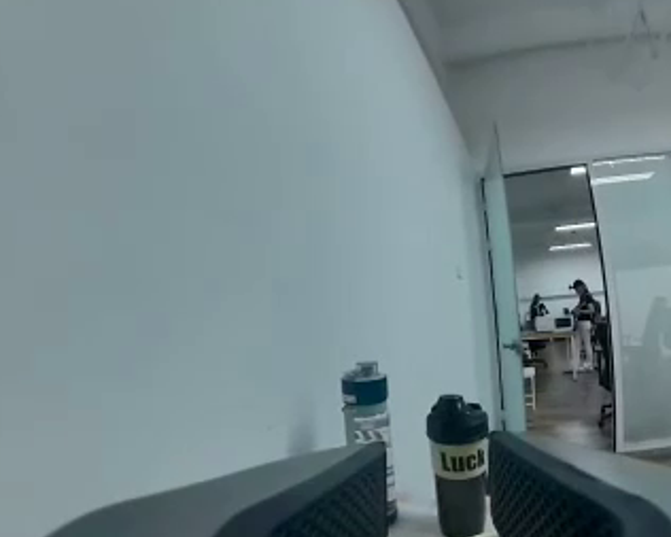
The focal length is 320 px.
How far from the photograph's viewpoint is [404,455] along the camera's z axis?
78.2cm

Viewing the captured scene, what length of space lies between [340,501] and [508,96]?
3167mm

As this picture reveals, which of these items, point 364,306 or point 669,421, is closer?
point 364,306

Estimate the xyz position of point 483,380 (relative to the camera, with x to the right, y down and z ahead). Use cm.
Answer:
(89.3, 72.3, 178.6)

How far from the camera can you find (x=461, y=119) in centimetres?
260.1

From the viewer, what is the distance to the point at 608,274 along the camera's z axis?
5.905 ft

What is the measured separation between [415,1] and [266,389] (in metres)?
2.619

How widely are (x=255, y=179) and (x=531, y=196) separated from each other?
2861 millimetres

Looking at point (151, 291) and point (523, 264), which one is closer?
point (151, 291)

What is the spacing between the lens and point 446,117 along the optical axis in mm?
1786

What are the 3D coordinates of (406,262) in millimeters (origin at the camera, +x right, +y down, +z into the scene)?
(215, -20, 969)

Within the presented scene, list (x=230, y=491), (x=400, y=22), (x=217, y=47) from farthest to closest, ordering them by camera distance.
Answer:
(x=400, y=22) → (x=217, y=47) → (x=230, y=491)

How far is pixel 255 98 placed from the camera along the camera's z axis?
0.506 metres

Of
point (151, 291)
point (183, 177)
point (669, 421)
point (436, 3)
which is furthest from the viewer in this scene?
point (436, 3)

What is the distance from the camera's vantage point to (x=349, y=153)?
74.5 centimetres

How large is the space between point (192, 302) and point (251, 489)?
0.351 meters

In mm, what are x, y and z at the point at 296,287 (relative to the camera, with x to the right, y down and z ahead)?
(-66, 32, 553)

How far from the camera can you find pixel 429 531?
0.380m

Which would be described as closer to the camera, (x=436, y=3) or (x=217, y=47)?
(x=217, y=47)

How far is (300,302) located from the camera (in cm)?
55.5

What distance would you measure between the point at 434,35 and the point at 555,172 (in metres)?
1.595

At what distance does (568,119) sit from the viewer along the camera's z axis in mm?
2048

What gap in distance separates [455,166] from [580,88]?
1.594 m
